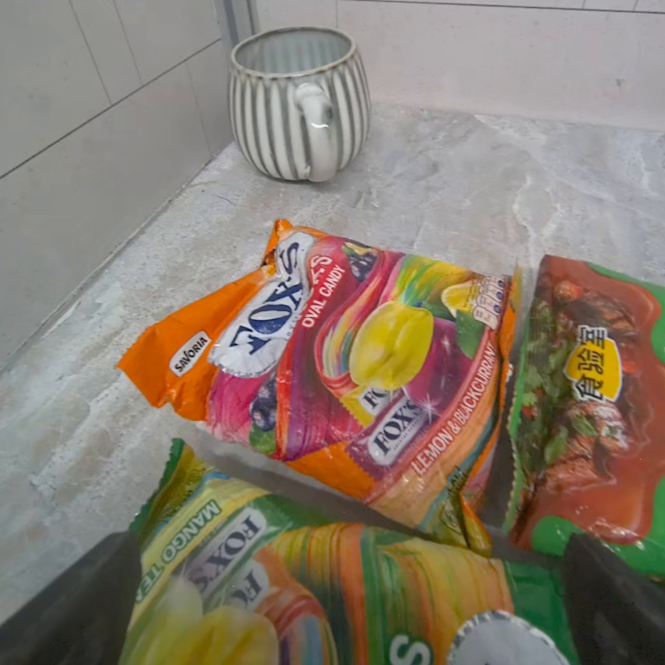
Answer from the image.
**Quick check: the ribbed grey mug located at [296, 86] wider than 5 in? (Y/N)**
N.

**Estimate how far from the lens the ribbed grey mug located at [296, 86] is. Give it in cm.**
27.5 cm.

